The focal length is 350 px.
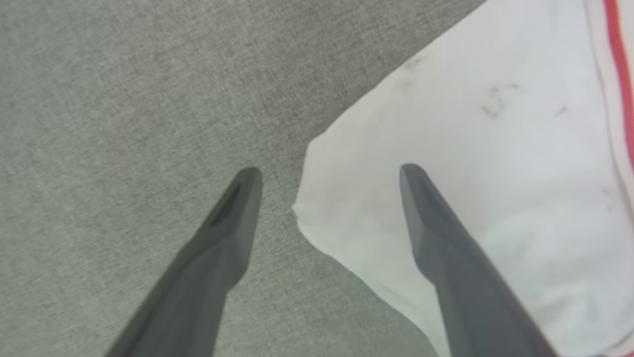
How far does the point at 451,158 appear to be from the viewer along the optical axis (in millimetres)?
120

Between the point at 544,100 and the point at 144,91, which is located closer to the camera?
the point at 544,100

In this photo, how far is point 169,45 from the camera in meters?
0.130

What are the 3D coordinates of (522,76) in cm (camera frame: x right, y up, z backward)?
(6.9, 3.4, -11.0)

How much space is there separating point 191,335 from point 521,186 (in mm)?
110

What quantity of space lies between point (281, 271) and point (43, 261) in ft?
0.346

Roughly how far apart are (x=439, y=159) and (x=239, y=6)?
9.0 cm

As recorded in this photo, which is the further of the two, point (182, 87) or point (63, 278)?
point (63, 278)

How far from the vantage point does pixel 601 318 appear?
4.71 inches

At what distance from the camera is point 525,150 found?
11.4 cm

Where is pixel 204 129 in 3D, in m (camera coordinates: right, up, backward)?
(-0.042, 0.019, -0.134)

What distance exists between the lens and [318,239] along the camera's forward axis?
5.34 inches

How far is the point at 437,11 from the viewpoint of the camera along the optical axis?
111mm

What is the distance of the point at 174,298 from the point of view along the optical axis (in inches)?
2.85

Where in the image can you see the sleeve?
(498,177)

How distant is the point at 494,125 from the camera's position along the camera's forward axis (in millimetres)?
115

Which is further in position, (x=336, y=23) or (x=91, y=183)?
(x=91, y=183)
